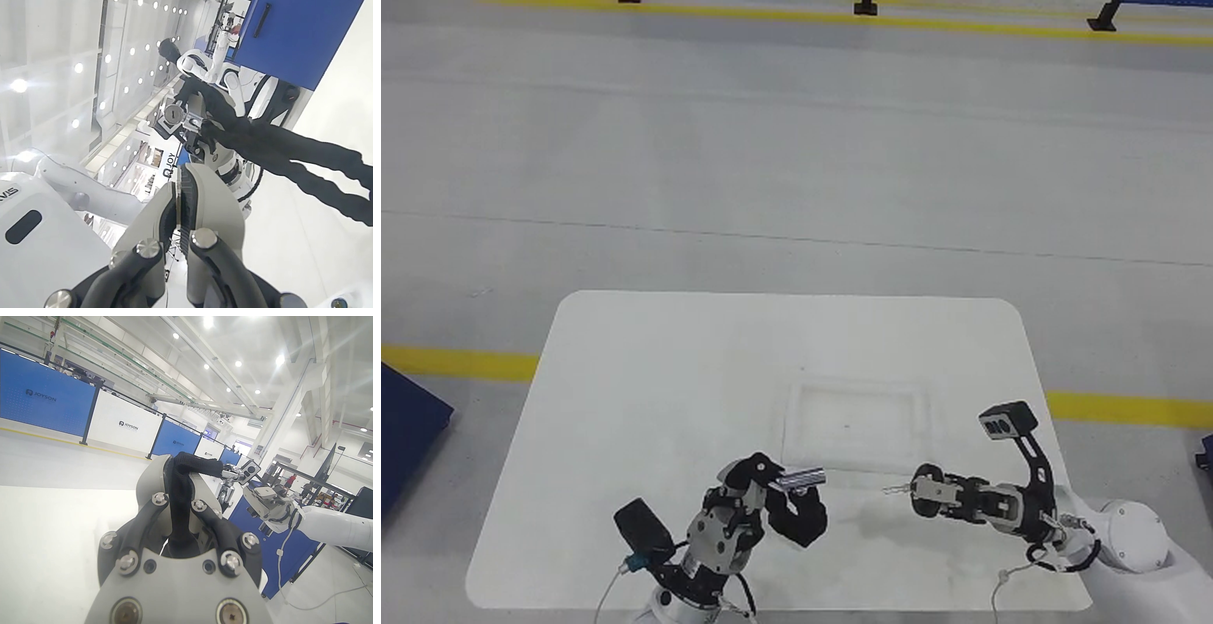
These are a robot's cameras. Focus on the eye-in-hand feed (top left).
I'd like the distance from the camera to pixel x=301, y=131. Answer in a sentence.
The distance between the lens and pixel x=301, y=131 is 69.9 centimeters.
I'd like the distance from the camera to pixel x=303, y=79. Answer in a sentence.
The distance between the lens and pixel x=303, y=79 is 131.6 centimeters.
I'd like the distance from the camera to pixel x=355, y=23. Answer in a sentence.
The distance between the lens and pixel x=355, y=23 is 65.5 centimeters.
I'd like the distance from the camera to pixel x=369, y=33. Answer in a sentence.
The distance between the lens and pixel x=369, y=33 is 57.2 centimeters.
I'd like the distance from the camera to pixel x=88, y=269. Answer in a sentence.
The distance between the lens and pixel x=88, y=269 is 38.8 centimeters.
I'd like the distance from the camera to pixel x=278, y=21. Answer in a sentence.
The distance between the lens and pixel x=278, y=21 is 122.9 centimeters.
